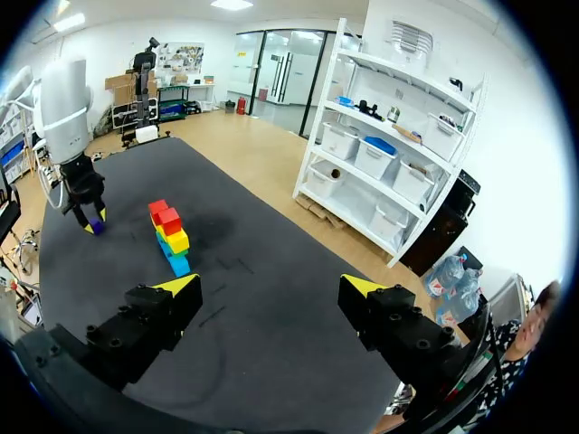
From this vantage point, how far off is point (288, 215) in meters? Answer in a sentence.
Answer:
From the lens, point (288, 215) is about 1.6 m away.
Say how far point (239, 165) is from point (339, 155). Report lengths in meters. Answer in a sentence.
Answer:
Point (339, 155) lies at a distance from point (239, 165) of about 1.2 m.
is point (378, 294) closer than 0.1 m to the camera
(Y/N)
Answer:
Y
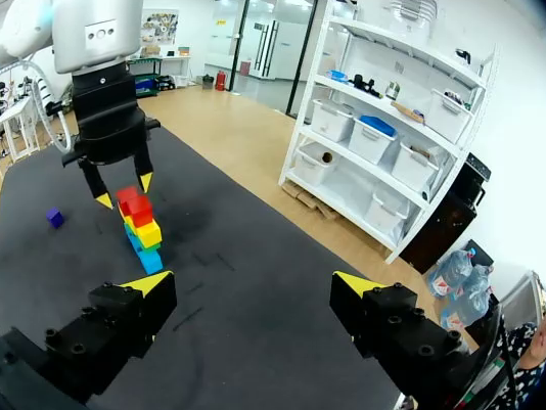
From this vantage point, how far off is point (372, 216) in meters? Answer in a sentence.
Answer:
From the lens, point (372, 216) is about 1.4 m away.
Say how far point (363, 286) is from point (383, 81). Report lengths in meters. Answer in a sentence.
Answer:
Point (383, 81) lies at a distance from point (363, 286) of about 1.8 m.
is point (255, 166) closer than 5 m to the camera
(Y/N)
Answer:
Y
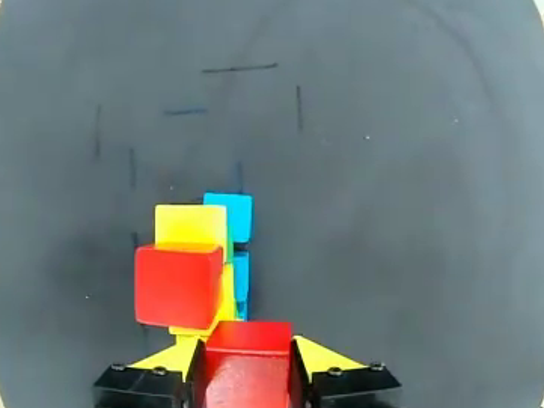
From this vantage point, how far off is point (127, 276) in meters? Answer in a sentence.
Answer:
From the lens, point (127, 276) is about 0.2 m away.
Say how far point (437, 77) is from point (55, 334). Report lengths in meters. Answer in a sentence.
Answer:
Point (55, 334) lies at a distance from point (437, 77) of about 0.4 m.
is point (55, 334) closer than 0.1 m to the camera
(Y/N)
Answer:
N
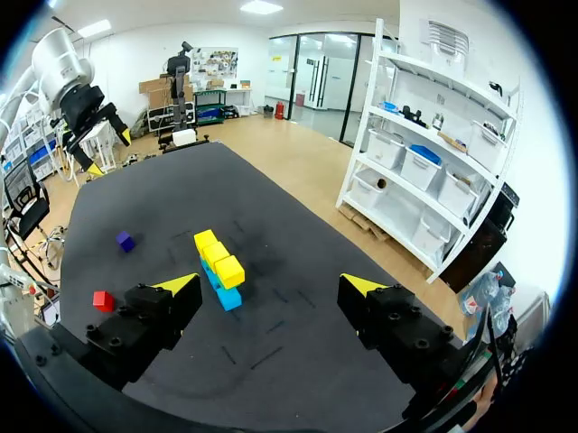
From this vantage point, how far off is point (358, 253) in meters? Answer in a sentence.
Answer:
From the lens, point (358, 253) is about 0.4 m away.
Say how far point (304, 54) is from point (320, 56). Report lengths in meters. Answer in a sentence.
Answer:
Point (320, 56) lies at a distance from point (304, 54) of about 0.4 m.
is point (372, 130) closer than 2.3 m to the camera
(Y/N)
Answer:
Y
